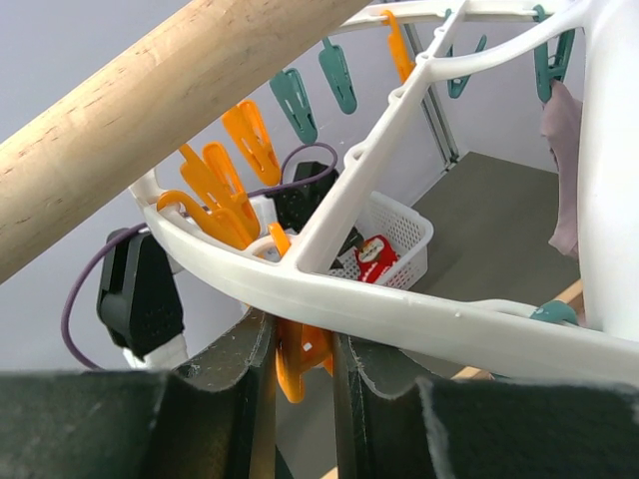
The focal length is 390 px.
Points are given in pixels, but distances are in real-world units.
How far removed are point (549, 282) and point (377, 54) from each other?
20.64 inches

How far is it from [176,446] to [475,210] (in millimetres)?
808

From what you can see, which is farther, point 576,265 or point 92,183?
point 576,265

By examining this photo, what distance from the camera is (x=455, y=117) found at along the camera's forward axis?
0.852 m

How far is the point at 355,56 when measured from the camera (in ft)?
2.460

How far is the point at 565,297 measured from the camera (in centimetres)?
51.6

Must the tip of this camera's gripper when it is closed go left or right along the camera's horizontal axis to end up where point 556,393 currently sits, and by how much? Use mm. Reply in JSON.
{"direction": "right", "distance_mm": 24}

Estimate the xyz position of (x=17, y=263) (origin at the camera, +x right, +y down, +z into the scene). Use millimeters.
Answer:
(-89, 6, 114)

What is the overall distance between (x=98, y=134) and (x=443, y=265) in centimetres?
67.7

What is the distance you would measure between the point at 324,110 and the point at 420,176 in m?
0.310

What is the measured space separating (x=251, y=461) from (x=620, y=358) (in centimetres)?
8.9

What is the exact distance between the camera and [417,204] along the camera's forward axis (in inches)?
33.97

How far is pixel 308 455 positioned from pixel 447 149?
92.1 centimetres

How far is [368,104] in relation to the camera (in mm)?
804

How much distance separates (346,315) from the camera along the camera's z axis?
3.92 inches

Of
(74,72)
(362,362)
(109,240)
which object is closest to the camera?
(362,362)

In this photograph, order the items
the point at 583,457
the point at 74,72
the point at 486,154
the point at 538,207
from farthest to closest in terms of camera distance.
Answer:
the point at 486,154 > the point at 538,207 > the point at 74,72 > the point at 583,457

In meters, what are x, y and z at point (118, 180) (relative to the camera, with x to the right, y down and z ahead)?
(-0.061, -0.019, 0.117)

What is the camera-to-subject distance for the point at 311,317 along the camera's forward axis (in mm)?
105

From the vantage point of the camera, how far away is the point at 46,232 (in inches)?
4.45

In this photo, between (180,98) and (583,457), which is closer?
(583,457)

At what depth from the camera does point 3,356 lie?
66.1cm

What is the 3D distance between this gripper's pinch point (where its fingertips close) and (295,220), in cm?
45.0

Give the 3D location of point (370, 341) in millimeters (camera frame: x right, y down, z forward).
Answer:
(13, 24, 95)

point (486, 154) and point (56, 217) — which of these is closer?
point (56, 217)

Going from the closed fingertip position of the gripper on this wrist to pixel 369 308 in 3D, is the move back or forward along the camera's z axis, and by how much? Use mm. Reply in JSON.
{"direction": "back", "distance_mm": 52}

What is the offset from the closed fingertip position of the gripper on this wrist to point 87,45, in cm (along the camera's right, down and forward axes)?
(-34.1, -31.3, 42.5)
